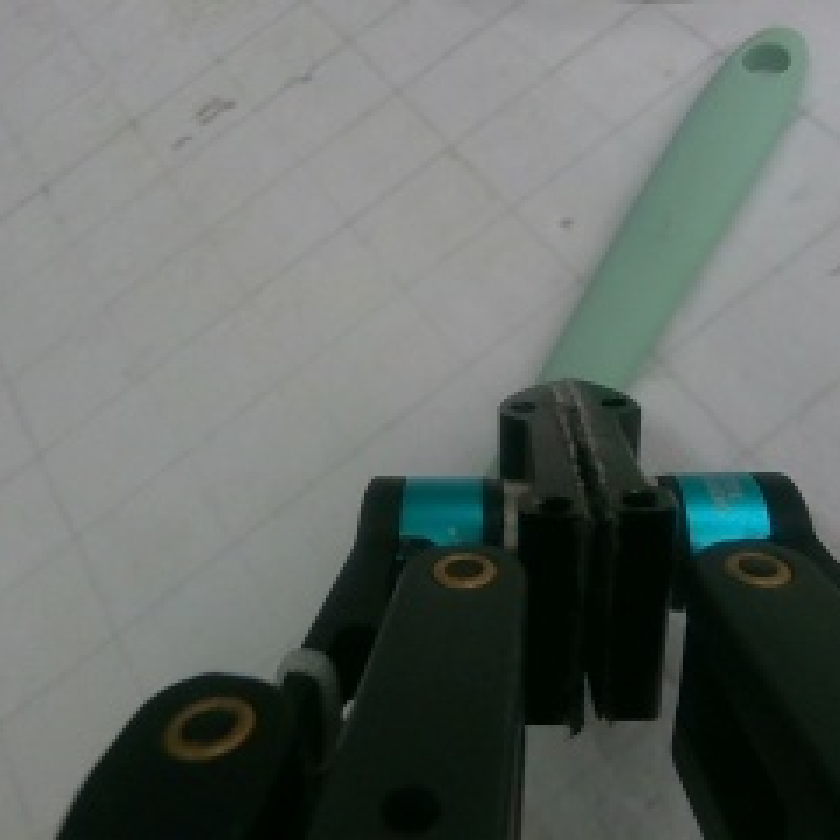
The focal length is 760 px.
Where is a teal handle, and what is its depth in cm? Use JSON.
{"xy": [708, 169], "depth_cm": 12.5}
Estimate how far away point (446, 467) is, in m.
0.119
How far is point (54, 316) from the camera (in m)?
0.149
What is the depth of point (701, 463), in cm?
11.0
